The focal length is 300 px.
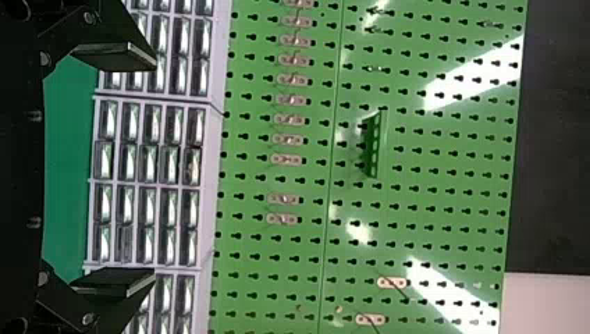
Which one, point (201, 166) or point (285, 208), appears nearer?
point (201, 166)

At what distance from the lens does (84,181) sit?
1.871 ft

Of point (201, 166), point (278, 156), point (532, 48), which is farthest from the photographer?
point (532, 48)

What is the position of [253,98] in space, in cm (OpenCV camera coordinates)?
(-10.6, -17.9, 75.0)

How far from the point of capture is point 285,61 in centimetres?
75.3

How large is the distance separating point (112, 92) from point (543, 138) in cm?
113.1

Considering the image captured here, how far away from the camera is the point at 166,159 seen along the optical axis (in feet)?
1.891

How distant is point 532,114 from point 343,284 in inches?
29.13

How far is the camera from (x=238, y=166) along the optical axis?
2.458ft

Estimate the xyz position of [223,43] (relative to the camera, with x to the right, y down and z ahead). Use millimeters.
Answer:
(-167, -288, 685)

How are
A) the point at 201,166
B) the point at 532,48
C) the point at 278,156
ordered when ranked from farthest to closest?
the point at 532,48, the point at 278,156, the point at 201,166

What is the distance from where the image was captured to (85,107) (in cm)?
56.1

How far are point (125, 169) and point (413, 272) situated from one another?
0.723m

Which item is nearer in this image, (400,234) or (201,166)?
(201,166)

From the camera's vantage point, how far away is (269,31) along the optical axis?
750 millimetres

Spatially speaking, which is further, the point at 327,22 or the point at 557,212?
the point at 557,212

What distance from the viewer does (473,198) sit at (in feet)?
2.598

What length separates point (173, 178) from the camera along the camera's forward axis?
579mm

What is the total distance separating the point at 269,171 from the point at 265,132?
98mm

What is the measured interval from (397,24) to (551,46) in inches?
19.57

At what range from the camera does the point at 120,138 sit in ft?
1.889

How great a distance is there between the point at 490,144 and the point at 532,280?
18.09 inches

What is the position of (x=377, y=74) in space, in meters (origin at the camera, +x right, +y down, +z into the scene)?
(0.209, -0.245, 0.770)
